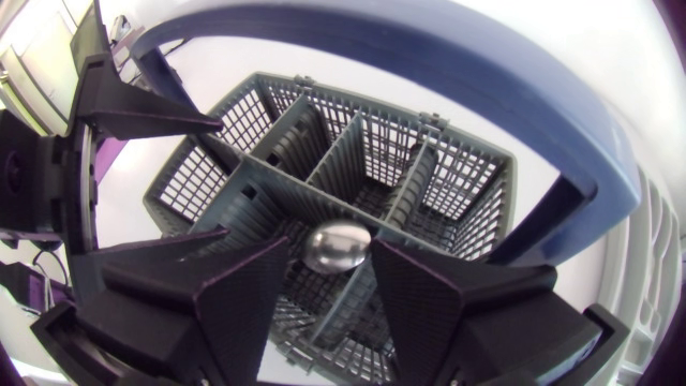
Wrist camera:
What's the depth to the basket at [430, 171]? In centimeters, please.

15.0 cm

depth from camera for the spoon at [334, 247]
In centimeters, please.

11.6 cm

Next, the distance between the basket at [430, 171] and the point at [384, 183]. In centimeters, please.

7.8 cm

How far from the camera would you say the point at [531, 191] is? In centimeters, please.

21.6 cm

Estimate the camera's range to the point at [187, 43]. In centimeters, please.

63.6 cm

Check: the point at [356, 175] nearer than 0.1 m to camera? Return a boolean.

false

